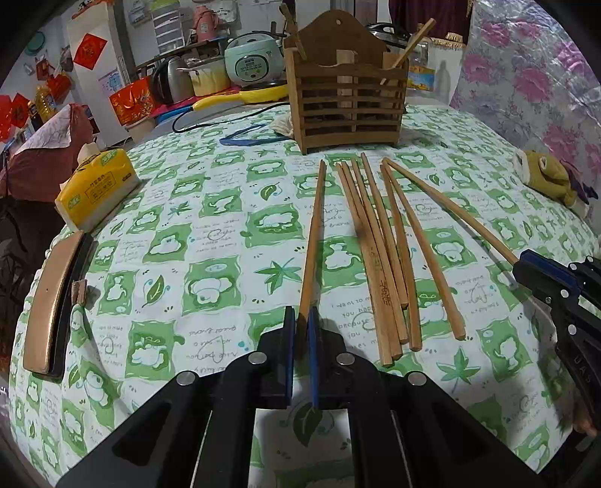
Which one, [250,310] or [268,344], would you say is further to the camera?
[250,310]

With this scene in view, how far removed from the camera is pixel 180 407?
0.155 ft

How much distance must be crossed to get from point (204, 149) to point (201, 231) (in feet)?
0.626

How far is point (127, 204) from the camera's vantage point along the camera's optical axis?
0.232m

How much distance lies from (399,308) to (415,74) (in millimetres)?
814

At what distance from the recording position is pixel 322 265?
0.158 meters

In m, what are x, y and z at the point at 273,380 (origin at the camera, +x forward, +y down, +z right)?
(0.067, 0.040, -0.009)

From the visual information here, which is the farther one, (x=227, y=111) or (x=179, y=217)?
(x=227, y=111)

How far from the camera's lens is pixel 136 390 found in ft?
0.323

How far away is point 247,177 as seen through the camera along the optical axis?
9.24 inches

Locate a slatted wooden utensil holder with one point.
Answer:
(347,101)

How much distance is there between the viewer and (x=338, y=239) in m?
0.173

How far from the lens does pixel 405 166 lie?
9.51 inches

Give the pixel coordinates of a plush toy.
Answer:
(548, 176)

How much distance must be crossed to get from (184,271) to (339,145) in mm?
241

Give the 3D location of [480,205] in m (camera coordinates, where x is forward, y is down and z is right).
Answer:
(0.193, -0.056, 0.197)

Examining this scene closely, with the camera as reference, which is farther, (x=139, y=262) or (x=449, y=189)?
(x=449, y=189)

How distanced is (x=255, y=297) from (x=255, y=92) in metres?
0.565

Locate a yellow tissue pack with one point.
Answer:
(95, 187)

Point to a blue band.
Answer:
(247,142)

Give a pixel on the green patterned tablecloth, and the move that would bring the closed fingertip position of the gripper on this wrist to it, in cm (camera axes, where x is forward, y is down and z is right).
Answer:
(210, 240), offset (4.8, -4.7, -7.4)

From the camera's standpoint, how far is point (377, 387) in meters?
0.061
